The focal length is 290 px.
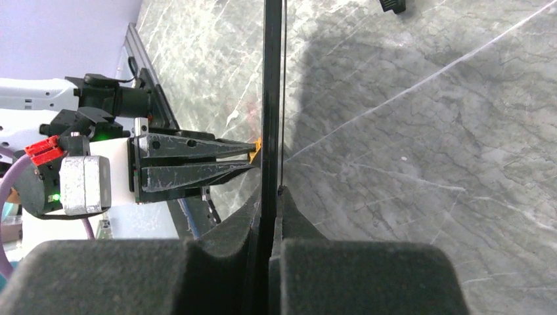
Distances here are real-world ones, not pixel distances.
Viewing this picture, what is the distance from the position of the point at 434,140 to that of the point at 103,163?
0.251 metres

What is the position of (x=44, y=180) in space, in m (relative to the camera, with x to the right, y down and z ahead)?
(-0.205, 0.021, 0.241)

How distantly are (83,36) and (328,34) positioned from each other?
0.723 meters

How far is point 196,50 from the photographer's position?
0.475 meters

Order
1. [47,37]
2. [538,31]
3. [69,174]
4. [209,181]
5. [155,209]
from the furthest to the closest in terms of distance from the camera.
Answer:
[47,37] → [155,209] → [209,181] → [69,174] → [538,31]

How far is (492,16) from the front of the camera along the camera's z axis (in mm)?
183

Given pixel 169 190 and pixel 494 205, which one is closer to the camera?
pixel 494 205

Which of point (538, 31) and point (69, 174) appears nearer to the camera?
point (538, 31)

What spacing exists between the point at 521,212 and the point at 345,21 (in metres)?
0.205

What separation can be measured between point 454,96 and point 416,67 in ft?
0.122

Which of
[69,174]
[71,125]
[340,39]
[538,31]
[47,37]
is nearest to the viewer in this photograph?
[538,31]

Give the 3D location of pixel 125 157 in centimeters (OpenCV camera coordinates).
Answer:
(-13.9, 0.1, 24.9)

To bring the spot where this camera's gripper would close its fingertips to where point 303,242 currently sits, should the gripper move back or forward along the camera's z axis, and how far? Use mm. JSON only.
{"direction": "back", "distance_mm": 115}

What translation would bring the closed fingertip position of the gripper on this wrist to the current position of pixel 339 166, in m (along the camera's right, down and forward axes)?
(0.058, -0.009, 0.118)

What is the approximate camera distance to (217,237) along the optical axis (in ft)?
0.263

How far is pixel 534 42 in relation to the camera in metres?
0.169

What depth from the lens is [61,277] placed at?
31 millimetres

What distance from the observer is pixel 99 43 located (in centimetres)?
74.0

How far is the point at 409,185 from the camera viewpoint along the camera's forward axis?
22.0 centimetres

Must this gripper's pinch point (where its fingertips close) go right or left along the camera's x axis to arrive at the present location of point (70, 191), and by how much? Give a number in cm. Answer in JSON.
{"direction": "left", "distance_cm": 14.4}

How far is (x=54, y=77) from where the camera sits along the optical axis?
742mm

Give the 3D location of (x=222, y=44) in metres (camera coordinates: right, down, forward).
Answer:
(-0.089, -0.164, 0.416)

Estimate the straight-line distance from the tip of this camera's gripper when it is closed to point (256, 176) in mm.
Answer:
204

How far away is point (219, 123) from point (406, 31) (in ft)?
0.910

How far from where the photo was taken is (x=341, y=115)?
10.49 inches

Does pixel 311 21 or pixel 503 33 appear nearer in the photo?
pixel 503 33

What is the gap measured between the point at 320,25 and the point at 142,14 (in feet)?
1.912
